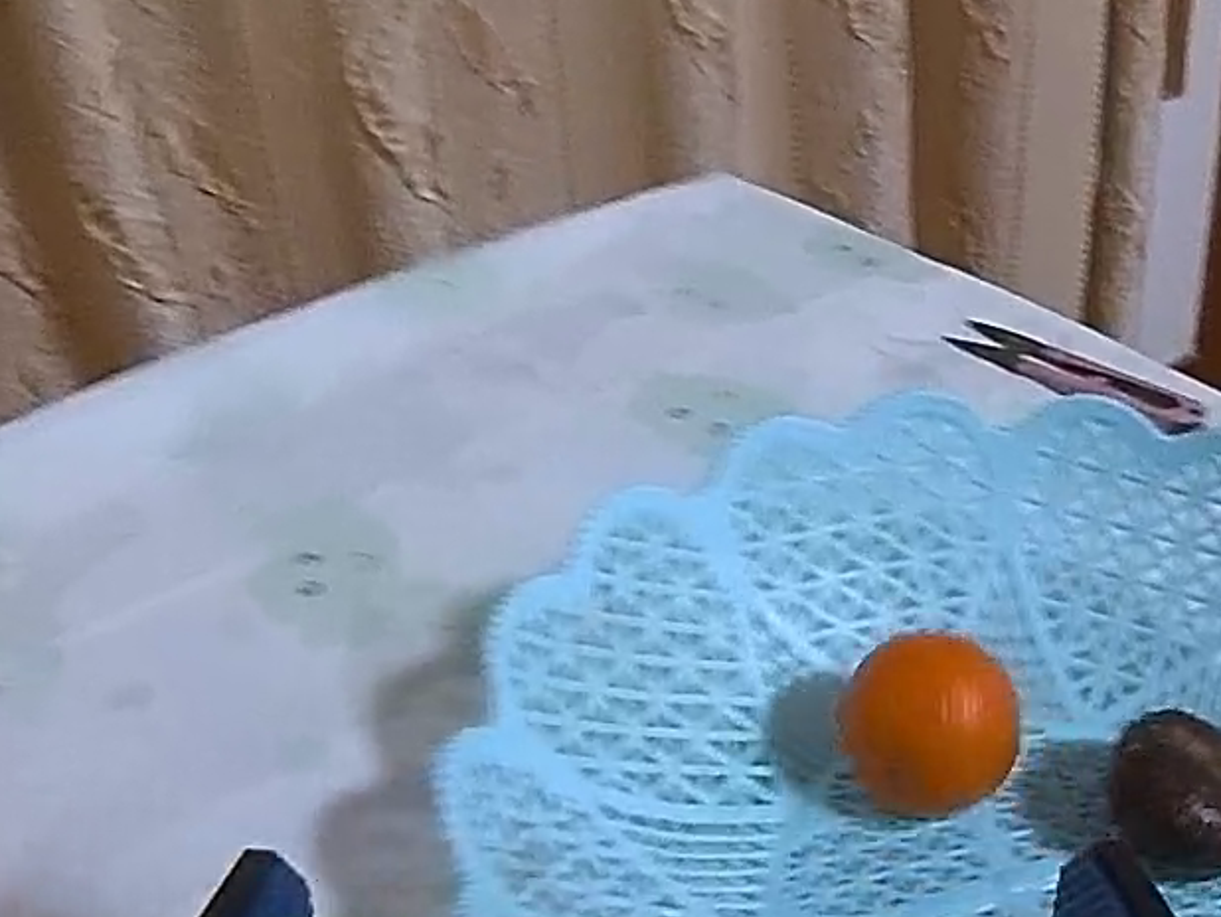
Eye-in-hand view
Q1. Going sideways from the right border of the picture to the large orange located at <931, 722>, would the path cross the dark brown fruit located at <1194, 803>'s horizontal position?
A1. Yes.

Q2. If the large orange located at <931, 722> had to be moved to sit on the centre marker, should it go left or right?
A2. Left.

Q3. For someone standing behind the camera and looking the same way, is the dark brown fruit located at <1194, 803> to their left or right?
A3. Right.

